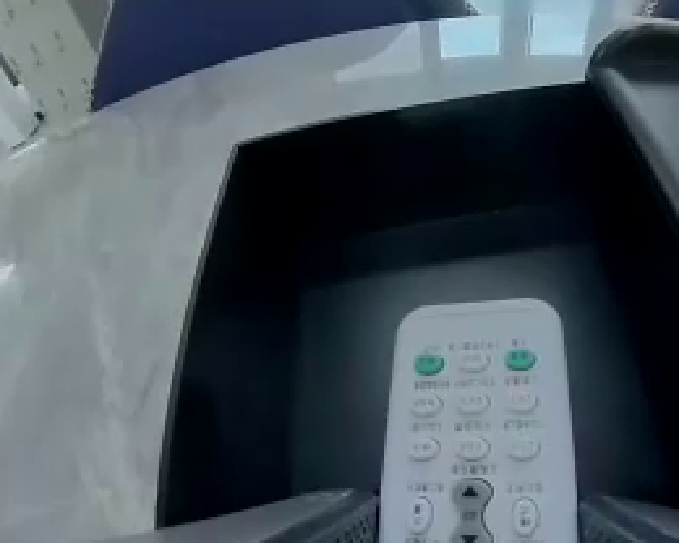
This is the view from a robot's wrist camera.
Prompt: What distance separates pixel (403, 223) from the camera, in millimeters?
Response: 154

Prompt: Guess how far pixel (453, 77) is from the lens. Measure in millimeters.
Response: 234

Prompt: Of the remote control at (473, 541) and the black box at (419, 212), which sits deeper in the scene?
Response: black box

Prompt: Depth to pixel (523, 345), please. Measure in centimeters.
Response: 10.3

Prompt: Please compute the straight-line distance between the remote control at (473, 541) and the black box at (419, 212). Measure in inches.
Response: 4.5

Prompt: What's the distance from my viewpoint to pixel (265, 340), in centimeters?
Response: 12.8

